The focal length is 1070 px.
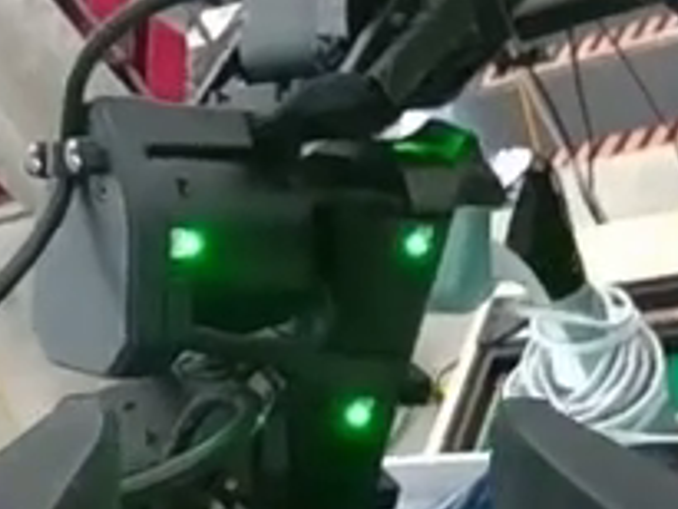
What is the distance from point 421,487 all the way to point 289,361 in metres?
0.228

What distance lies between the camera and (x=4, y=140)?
3478 mm

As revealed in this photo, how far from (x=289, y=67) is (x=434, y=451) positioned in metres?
0.588

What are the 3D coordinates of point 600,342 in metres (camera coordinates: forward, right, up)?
(0.726, 0.168, -0.057)

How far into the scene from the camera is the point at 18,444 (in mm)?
87

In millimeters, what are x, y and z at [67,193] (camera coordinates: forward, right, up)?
(285, -74, 17)

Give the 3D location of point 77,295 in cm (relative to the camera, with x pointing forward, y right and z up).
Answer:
(28.7, -7.2, -1.1)

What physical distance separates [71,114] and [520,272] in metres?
0.452

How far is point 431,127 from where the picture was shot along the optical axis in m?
0.343

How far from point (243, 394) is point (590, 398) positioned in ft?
1.509

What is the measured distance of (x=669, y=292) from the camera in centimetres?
89.8

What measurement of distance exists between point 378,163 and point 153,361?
0.091 m

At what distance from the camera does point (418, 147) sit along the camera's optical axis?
0.334m

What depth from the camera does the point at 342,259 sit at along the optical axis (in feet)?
1.055

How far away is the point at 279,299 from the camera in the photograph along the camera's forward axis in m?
0.311

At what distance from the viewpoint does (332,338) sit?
328 millimetres

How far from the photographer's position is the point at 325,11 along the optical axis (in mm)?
320
